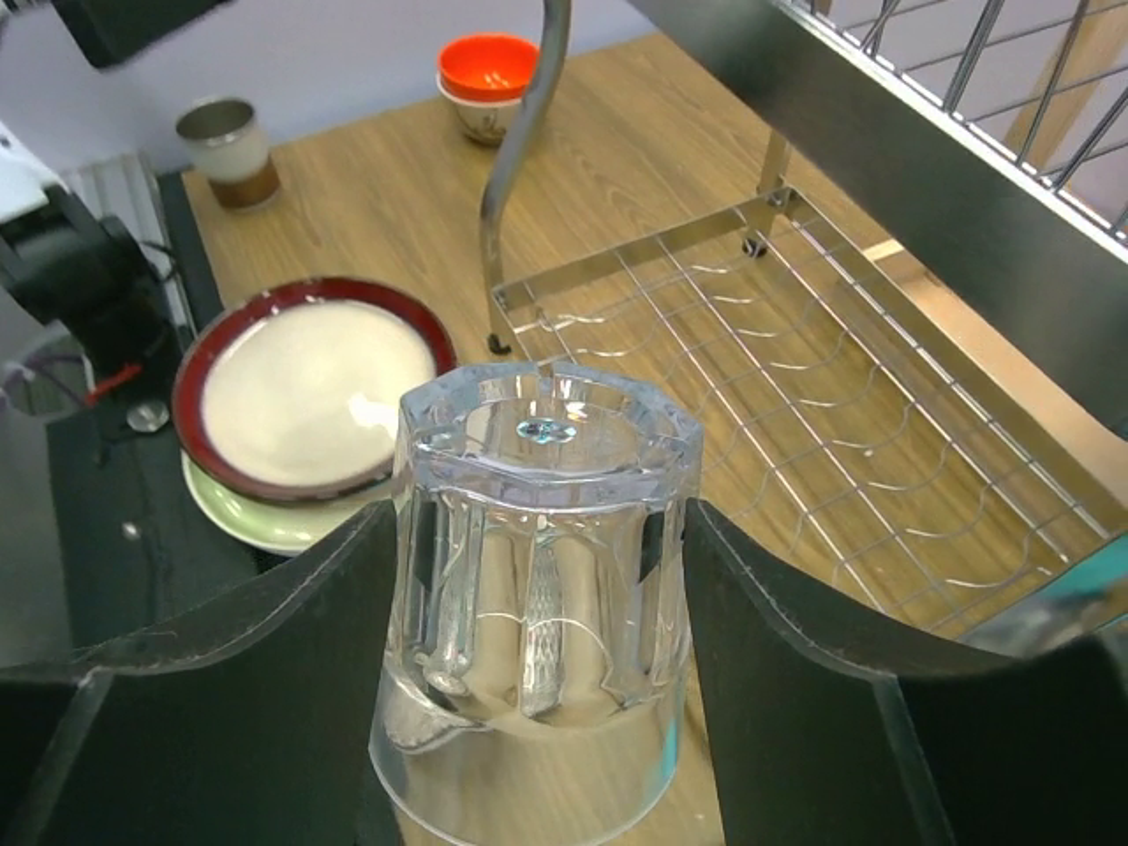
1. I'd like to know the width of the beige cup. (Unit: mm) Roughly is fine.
About 70 millimeters across.
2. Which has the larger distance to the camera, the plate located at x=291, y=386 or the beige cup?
The beige cup is deeper.
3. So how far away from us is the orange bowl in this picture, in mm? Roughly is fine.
About 742 millimeters from the camera.
